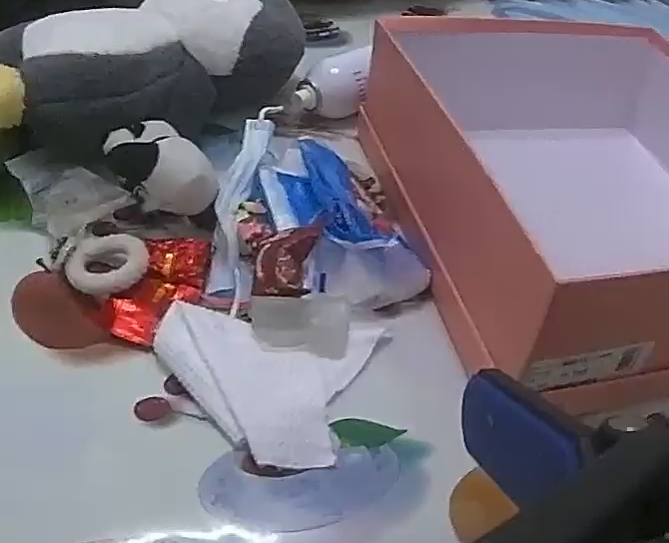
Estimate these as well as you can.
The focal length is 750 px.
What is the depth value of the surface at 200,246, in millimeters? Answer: 520 millimeters
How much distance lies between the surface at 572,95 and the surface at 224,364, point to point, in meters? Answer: 0.471 meters
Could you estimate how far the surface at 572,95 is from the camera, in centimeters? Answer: 71.6 centimeters
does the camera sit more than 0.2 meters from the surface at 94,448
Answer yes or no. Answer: yes
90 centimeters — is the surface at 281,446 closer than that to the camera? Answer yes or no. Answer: yes
